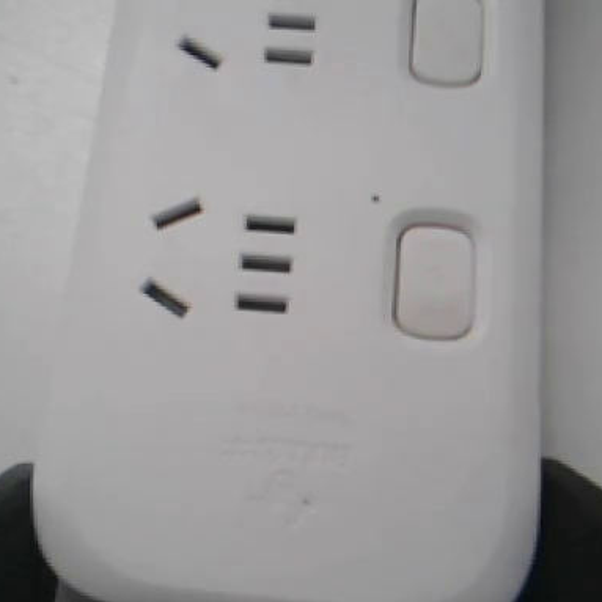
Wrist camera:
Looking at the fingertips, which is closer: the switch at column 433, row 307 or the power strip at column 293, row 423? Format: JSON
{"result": "power strip"}
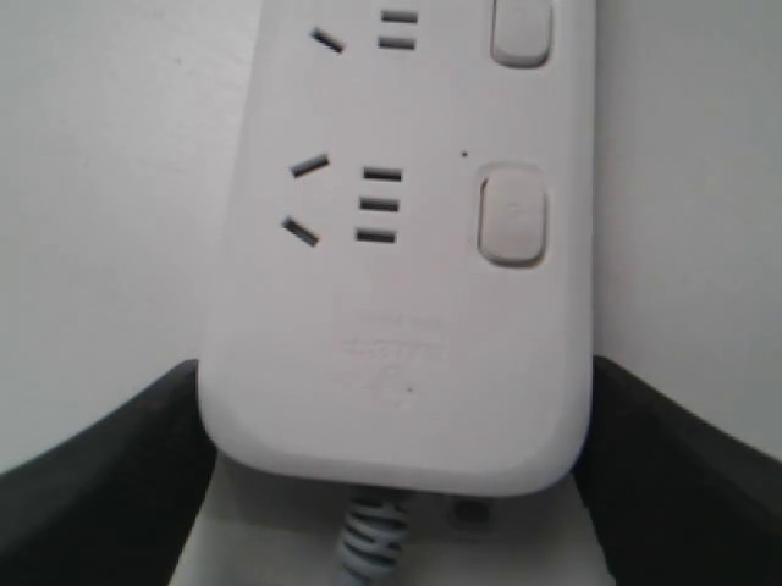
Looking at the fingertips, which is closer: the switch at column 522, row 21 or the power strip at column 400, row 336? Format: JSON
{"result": "power strip"}
